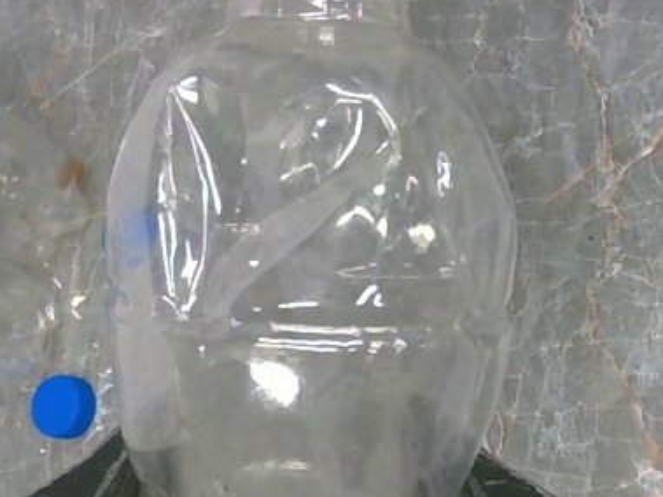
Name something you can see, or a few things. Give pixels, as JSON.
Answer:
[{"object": "small unlabelled clear bottle", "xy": [307, 317]}]

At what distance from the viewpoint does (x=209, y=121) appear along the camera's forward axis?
87 millimetres

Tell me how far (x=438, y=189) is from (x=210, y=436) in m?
0.04

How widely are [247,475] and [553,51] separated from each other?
0.27 metres

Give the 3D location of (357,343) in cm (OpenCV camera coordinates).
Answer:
(0.3, 1.1, 8.3)

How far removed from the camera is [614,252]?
0.28 m

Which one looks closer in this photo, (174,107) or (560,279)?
(174,107)

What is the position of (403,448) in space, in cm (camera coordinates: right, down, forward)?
(0.8, 2.3, 8.6)

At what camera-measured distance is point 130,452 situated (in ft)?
0.34

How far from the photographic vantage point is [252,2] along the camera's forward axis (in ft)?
0.31

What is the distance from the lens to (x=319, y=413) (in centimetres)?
8.2

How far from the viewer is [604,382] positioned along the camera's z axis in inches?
10.77

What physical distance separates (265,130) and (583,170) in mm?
236

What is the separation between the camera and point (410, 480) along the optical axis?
0.09m

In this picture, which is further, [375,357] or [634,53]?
[634,53]

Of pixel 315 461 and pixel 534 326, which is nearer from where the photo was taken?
pixel 315 461

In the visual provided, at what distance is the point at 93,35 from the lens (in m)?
0.41

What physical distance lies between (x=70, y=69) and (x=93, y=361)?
0.16 meters
